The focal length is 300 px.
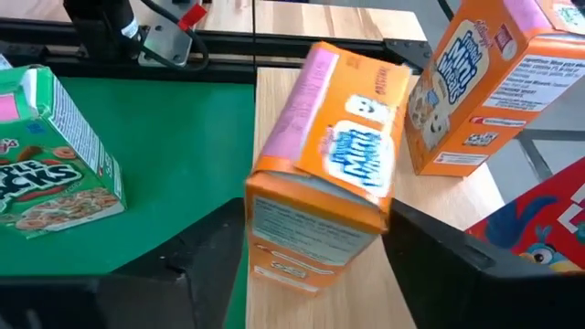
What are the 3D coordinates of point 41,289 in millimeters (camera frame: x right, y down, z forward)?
(-29, 15, 34)

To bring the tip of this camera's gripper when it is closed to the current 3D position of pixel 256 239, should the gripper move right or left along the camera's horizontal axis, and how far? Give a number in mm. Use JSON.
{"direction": "left", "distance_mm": 24}

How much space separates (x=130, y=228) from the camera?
0.239 meters

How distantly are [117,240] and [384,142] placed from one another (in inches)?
8.92

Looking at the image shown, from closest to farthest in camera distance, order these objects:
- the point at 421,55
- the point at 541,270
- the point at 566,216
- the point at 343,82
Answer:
1. the point at 541,270
2. the point at 343,82
3. the point at 566,216
4. the point at 421,55

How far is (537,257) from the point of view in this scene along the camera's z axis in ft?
0.460

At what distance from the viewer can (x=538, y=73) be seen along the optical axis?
150 millimetres

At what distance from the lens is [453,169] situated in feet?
0.743

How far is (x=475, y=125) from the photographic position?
0.605 feet

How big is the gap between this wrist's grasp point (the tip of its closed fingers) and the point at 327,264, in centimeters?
2.4

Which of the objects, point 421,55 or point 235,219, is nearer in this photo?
point 235,219

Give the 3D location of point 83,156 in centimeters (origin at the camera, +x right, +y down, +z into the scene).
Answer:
(-12.6, -0.4, 18.2)

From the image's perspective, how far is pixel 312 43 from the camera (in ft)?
1.186

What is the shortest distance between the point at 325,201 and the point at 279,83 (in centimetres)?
21.6

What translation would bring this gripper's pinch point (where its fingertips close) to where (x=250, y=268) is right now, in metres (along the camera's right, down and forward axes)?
(-0.032, 0.040, 0.057)

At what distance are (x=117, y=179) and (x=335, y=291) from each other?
18.5 cm

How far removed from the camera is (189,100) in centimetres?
32.0

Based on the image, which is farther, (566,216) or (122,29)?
(122,29)

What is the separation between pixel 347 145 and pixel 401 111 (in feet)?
0.089

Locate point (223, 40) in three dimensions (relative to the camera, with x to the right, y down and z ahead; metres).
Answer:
(-0.078, -0.145, 0.351)

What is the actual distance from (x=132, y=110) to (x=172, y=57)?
0.239ft

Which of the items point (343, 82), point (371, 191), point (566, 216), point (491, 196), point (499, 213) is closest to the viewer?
point (371, 191)

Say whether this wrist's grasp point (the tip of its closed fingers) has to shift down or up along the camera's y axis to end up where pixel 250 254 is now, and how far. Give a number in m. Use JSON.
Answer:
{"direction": "down", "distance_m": 0.024}

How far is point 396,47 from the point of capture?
36.9 cm

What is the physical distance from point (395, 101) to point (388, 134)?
0.015 m

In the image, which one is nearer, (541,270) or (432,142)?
(541,270)

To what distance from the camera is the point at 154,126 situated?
29.7 centimetres
